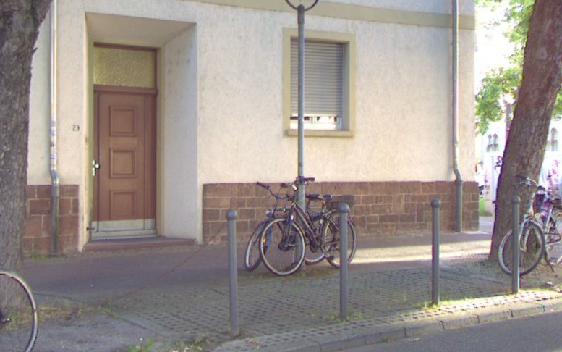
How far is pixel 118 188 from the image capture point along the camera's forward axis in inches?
446

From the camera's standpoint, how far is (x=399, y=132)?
533 inches

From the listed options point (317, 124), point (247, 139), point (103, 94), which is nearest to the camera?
point (103, 94)

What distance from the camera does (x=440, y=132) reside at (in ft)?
45.8

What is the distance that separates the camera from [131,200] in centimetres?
1150

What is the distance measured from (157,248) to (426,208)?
18.1ft

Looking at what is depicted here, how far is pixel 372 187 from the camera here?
13190 millimetres

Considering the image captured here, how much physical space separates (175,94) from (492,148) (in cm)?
5265

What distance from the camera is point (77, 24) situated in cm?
1011

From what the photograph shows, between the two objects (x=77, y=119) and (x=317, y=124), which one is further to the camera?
(x=317, y=124)

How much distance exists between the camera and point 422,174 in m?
13.7

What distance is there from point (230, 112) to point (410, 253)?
349 cm

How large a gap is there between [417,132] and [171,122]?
4.78 meters

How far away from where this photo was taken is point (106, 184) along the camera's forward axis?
36.8 feet

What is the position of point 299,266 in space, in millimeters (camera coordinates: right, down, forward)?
(202, 1080, 9037)

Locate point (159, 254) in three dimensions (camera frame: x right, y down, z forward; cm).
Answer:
(-174, 108, 1014)

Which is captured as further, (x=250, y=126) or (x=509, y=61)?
(x=509, y=61)

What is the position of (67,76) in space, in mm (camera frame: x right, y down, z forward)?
(-3081, -1381, 10052)

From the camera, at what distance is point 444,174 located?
14.0 metres

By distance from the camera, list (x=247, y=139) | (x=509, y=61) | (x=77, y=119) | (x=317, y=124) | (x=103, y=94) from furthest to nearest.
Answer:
(x=509, y=61)
(x=317, y=124)
(x=247, y=139)
(x=103, y=94)
(x=77, y=119)

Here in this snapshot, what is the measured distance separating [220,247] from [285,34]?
3735 mm

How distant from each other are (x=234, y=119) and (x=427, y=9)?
178 inches

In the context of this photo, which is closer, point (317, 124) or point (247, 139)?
point (247, 139)
